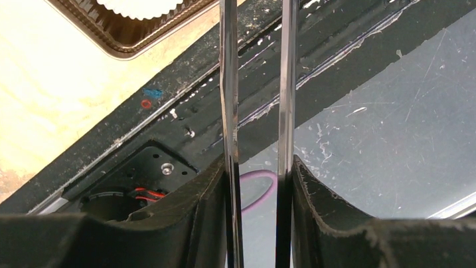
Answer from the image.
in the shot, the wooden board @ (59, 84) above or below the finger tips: Above
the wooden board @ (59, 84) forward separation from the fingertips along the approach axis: 9.7 centimetres
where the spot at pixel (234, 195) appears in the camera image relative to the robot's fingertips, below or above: Below
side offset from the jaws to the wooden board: Left by 17.7 centimetres
